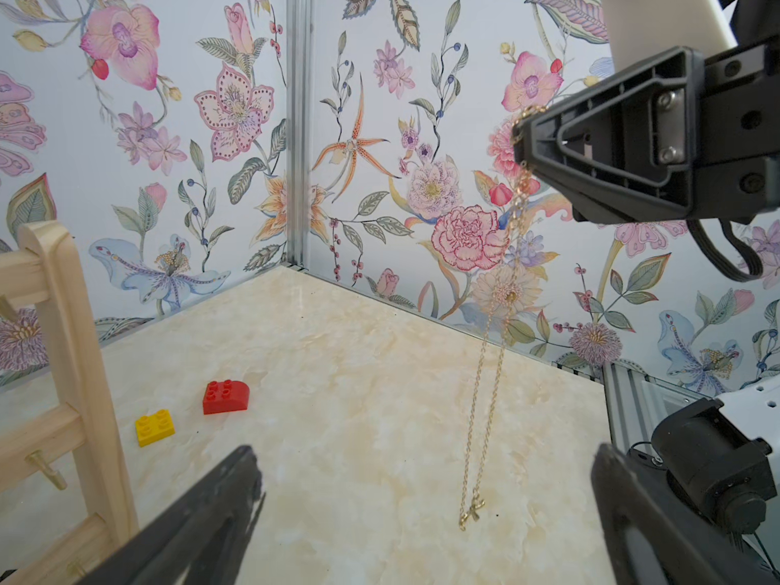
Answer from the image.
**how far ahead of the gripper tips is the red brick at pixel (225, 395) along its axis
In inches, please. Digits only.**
9.9

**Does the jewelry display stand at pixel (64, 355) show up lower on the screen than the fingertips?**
no

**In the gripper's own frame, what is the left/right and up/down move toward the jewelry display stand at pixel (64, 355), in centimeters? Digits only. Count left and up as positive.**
18.7, -2.8

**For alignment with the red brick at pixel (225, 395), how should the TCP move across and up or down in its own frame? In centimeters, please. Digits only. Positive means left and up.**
25.0, -23.1

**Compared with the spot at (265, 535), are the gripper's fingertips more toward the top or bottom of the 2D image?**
top

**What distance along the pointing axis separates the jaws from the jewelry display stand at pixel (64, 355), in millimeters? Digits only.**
77

